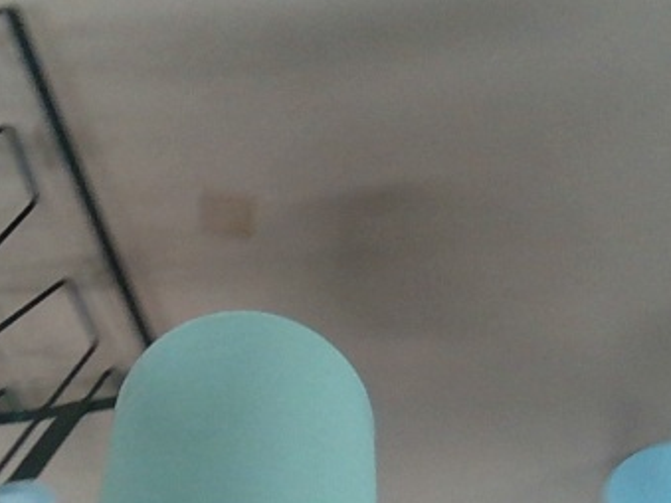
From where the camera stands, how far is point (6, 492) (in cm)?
32.3

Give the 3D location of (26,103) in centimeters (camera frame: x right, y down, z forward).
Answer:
(-16.0, -7.6, 39.4)

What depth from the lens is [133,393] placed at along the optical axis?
0.19 metres

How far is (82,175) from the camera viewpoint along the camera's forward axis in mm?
406

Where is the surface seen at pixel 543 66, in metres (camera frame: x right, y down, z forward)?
(0.092, -0.082, 0.361)

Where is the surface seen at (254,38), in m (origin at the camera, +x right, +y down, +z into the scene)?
(-0.039, -0.099, 0.370)

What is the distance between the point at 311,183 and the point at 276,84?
0.05m

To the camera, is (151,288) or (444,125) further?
(151,288)

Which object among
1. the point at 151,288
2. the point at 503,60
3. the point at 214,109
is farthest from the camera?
the point at 151,288

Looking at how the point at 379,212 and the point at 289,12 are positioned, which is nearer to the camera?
the point at 289,12

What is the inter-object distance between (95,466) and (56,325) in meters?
0.11

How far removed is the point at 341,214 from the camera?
39.9cm

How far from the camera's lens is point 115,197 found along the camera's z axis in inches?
16.13

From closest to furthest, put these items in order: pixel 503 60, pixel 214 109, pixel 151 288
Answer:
pixel 503 60
pixel 214 109
pixel 151 288

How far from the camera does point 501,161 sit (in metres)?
0.38

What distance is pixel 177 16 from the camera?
370 mm

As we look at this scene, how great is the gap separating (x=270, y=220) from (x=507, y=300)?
0.13m

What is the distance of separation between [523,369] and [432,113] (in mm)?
149

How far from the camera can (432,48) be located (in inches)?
14.29

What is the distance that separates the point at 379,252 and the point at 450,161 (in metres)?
0.06

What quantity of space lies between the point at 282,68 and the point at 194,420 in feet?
0.80

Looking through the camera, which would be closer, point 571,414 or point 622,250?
point 622,250

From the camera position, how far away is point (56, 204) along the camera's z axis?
0.42m
